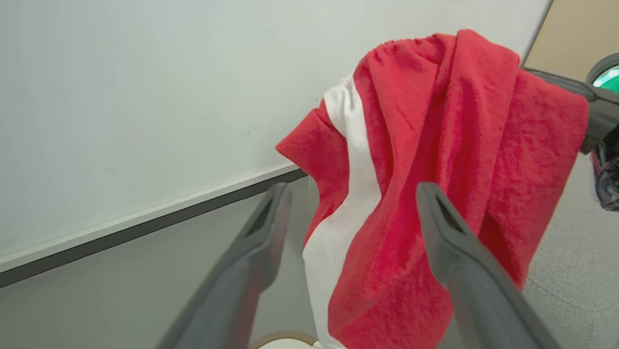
Input: Tell me if the surface at (402, 291) is nearer to the camera than 300 millimetres. True or false?
Output: true
Input: Please verify whether the lens is less than 710 millimetres from the surface at (514, 31). True or false?
Output: false
Input: how far behind the surface at (404, 91), depth-wise, is the surface at (272, 91)? No need to be exact.
Output: 595 millimetres
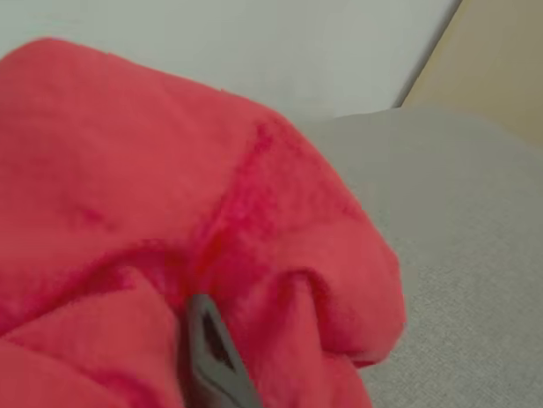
Input: Tell me if the surface at (86, 32) is nearer to the camera than 1000 millimetres. True or false?
Output: true
Input: Please verify whether the lens is less than 430 millimetres from the surface at (410, 48). True or false?
Output: false
Input: how far behind the surface at (264, 35), depth-wise, is the surface at (405, 63)? No need to be exact.
Output: 340 millimetres
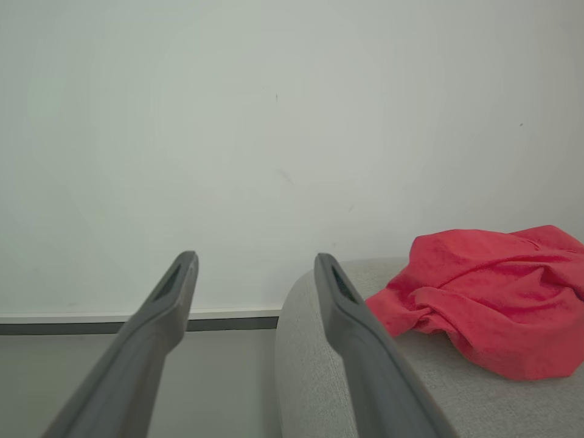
Input: Tell me if the surface at (291, 154) is nearer to the camera than 500 millimetres. True or false?
Output: false
Input: Please verify whether the lens is less than 40 millimetres from the surface at (173, 293). True or false?
Output: false
